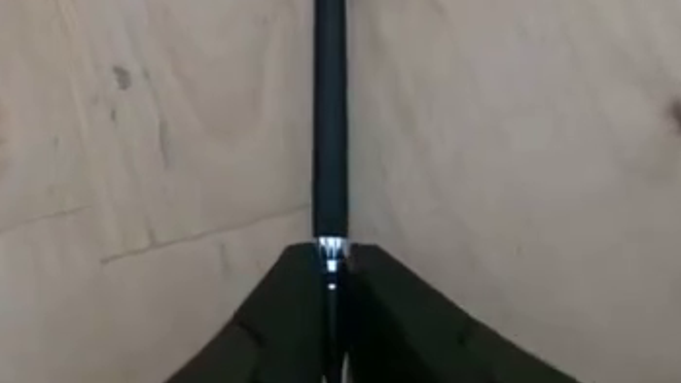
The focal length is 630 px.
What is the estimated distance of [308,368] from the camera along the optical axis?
6.7cm

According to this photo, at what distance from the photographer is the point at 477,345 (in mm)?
73

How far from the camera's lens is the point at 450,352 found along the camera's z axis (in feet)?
0.231

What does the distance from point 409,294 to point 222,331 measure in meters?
0.027

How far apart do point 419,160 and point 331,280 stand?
3.1 cm

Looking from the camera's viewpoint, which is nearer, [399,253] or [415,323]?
[415,323]

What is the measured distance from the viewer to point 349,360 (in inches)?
3.83

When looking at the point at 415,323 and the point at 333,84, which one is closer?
the point at 415,323

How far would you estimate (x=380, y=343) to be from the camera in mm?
80

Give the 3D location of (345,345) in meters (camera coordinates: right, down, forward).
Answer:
(0.000, 0.024, 0.099)

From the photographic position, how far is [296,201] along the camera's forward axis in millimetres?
119

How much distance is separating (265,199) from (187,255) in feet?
0.060

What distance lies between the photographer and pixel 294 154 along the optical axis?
119 mm

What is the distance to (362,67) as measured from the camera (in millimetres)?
116

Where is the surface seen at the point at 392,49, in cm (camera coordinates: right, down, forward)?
(0.9, -2.6, 11.7)
